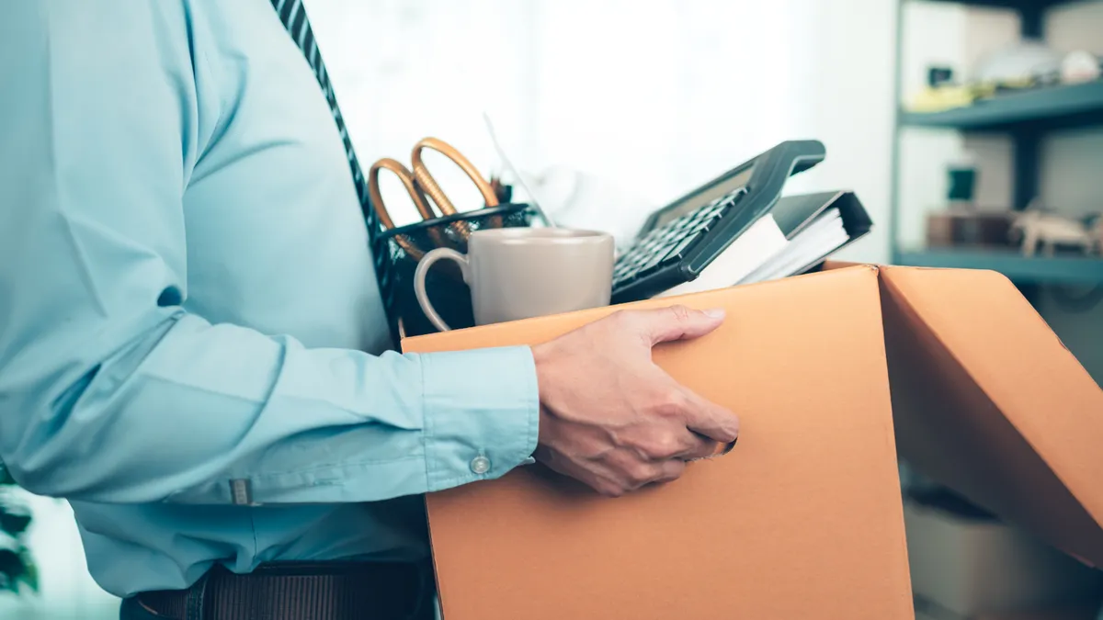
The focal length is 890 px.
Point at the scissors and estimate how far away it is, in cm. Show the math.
Pixel: (424, 187)
Endpoints: (368, 188), (494, 192)
Apparent size = sqrt((494 - 368)^2 + (192 - 188)^2) = 126 px
Actual size: about 9.1 cm
Depth = focal length * actual size / apparent size = 890 * 9.1 / 126 = 64.3 cm
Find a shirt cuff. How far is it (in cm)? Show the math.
Pixel: (478, 414)
Endpoints: (451, 487), (501, 347)
Apparent size = sqrt((501 - 451)^2 + (487 - 347)^2) = 149 px
Actual size: about 7.8 cm
Depth = focal length * actual size / apparent size = 890 * 7.8 / 149 = 46.6 cm
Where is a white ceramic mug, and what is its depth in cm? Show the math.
Pixel: (526, 274)
Endpoints: (414, 285), (612, 264)
Apparent size = sqrt((612 - 414)^2 + (285 - 264)^2) = 199 px
Actual size: about 11.3 cm
Depth = focal length * actual size / apparent size = 890 * 11.3 / 199 = 50.5 cm
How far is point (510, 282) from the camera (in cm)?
50.3
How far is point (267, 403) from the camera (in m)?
0.451
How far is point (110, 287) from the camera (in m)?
0.432
